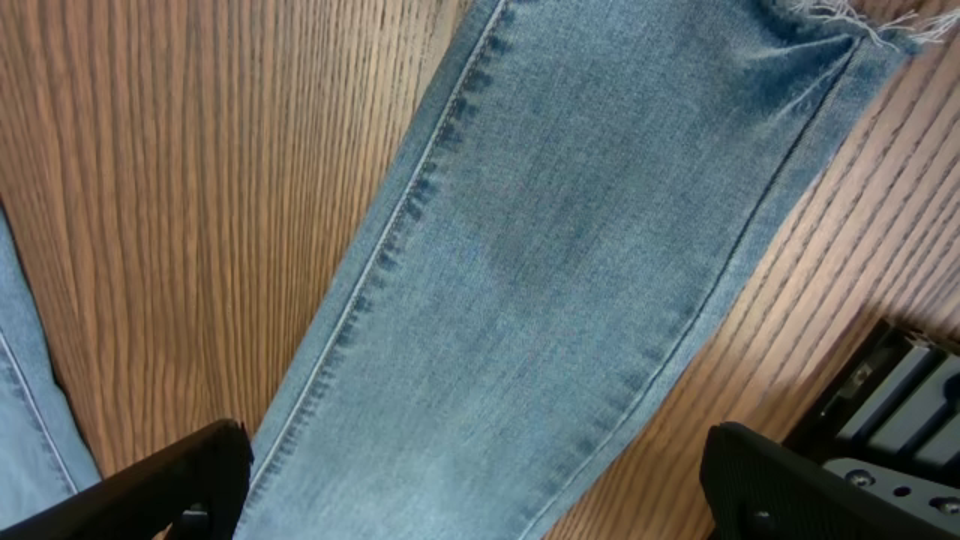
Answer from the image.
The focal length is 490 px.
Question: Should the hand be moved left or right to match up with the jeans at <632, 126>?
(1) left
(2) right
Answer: 2

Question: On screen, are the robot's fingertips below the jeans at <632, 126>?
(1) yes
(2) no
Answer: 1

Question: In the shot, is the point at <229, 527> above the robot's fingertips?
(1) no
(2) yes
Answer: 1

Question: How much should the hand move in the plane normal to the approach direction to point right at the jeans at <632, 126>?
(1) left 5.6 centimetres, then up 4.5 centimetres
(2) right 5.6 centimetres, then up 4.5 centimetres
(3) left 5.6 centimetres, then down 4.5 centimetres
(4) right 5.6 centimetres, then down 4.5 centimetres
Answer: 2

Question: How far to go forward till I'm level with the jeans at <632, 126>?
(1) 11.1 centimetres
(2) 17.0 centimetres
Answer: 1

